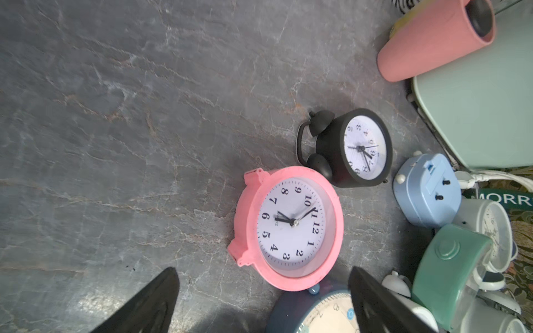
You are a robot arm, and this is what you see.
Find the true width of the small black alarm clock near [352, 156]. Probably around 80 mm.
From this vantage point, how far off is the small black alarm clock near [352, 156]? Roughly 220 mm from the viewpoint.
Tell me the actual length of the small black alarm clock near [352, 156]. About 122 mm.
